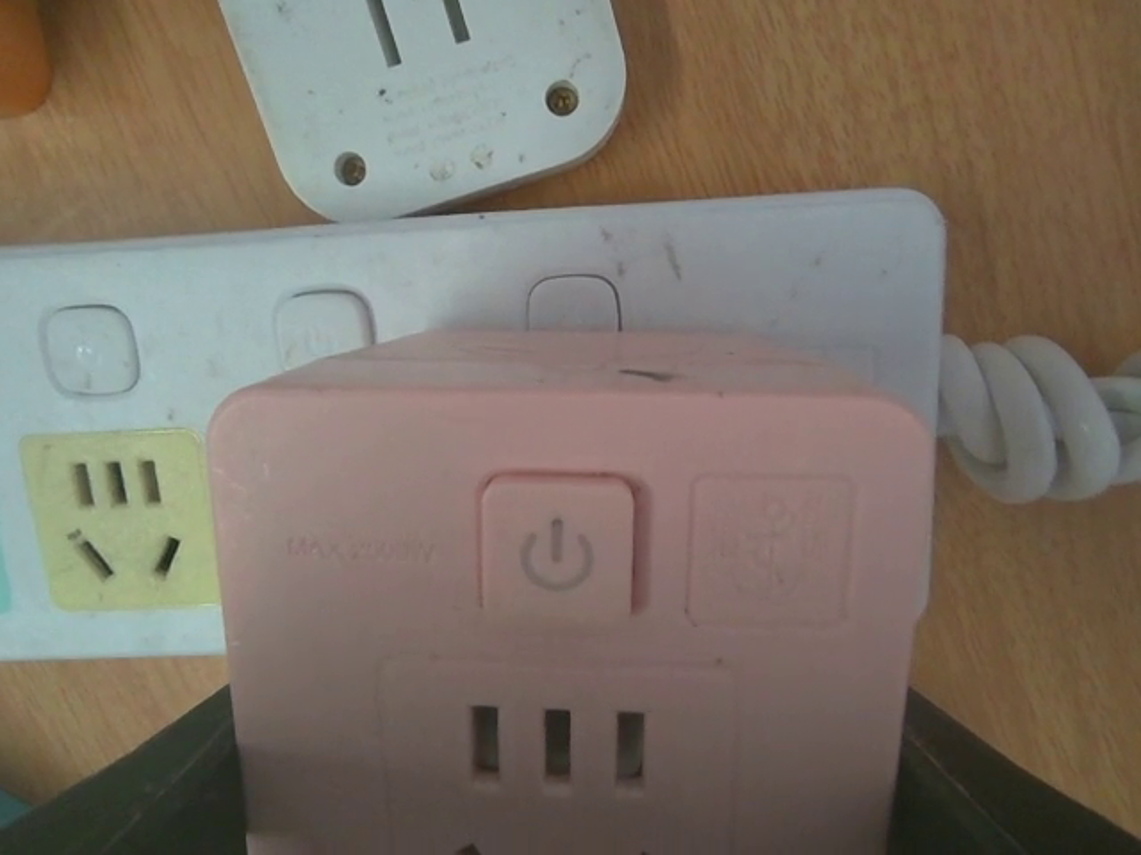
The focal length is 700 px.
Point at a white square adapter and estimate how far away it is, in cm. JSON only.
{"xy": [402, 107], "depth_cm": 12.2}
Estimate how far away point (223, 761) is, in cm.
6.4
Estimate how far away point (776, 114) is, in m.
0.135
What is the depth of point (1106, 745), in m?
0.160
